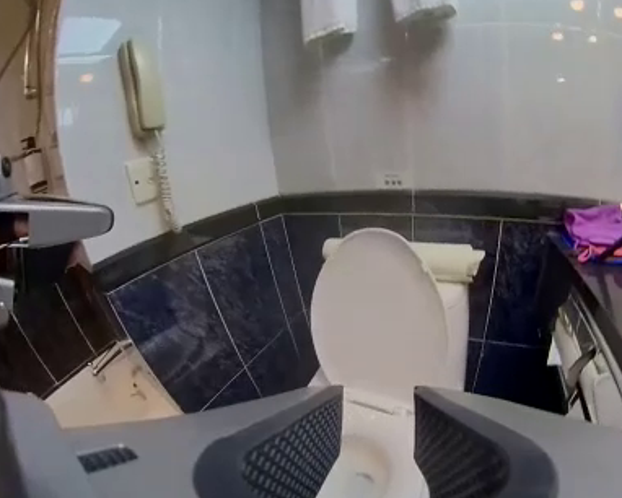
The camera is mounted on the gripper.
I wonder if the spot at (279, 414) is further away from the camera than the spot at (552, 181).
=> No
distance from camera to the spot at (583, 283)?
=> Around 234 mm
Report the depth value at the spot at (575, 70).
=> Around 262 mm
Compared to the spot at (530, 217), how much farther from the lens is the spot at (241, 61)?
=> Around 232 mm
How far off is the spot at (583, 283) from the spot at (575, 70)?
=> Around 464 mm
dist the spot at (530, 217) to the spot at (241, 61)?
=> Around 903 mm
